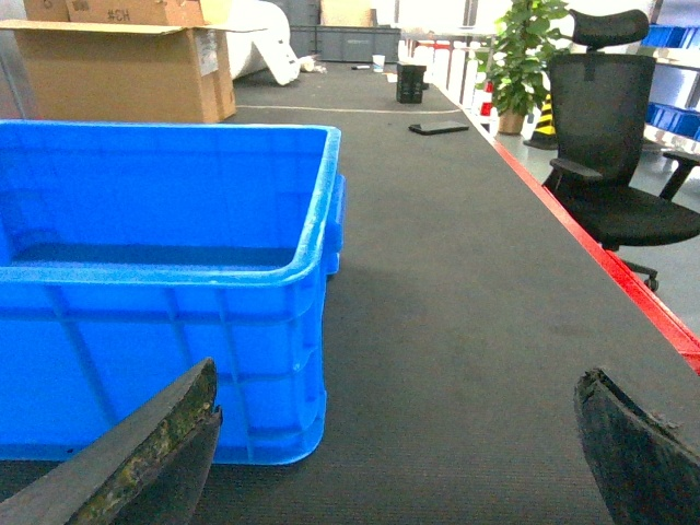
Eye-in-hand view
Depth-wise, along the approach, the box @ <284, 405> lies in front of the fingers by 134 millimetres.
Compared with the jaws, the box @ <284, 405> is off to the left.
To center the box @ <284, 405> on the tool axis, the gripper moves 61 millimetres left and 156 millimetres down.
